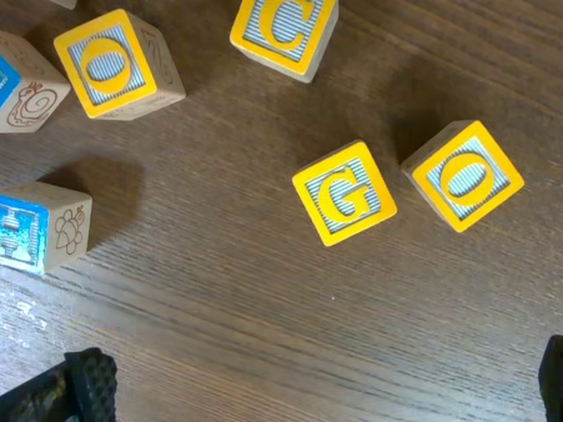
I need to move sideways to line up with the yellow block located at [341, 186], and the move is 1.1 centimeters to the right.
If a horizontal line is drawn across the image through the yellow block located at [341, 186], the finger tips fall below it.
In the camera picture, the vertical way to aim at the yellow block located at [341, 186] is up.
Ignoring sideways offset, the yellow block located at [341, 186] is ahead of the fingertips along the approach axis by 7.1 centimeters.
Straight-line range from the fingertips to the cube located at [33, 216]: 13.5 centimeters.
